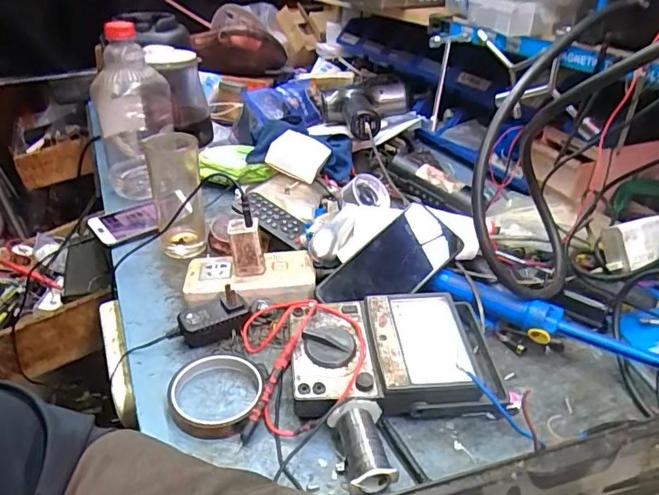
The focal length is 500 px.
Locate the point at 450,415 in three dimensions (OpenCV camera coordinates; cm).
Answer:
(10.5, 14.7, 44.4)

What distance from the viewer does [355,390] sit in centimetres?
42.7

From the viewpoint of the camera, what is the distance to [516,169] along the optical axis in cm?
81.7

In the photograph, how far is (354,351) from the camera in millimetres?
459

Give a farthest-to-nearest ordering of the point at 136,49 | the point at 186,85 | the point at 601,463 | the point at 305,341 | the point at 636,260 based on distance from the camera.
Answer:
the point at 186,85, the point at 136,49, the point at 636,260, the point at 305,341, the point at 601,463

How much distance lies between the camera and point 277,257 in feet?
1.950

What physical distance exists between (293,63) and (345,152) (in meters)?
0.610

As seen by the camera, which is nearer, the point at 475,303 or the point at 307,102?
the point at 475,303

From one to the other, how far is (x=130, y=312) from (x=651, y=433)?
1.658 feet

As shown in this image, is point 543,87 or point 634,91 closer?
point 634,91

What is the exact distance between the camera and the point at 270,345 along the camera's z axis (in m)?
0.526

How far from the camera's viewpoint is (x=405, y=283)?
0.541 meters

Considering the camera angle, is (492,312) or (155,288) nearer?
(492,312)

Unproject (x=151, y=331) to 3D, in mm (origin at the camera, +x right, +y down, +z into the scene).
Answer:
(-195, 92, 540)

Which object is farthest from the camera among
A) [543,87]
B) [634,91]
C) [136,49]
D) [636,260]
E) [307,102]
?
[307,102]

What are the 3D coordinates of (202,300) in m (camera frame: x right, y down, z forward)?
(-0.140, 0.059, 0.547)

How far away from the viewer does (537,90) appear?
25.15 inches

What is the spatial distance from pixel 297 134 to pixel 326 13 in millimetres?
448

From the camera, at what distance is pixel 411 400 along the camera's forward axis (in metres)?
0.431

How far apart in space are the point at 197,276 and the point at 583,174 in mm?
527

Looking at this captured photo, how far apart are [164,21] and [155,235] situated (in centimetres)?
48.6

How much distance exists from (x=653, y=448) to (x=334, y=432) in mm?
247

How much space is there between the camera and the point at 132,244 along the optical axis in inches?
26.37
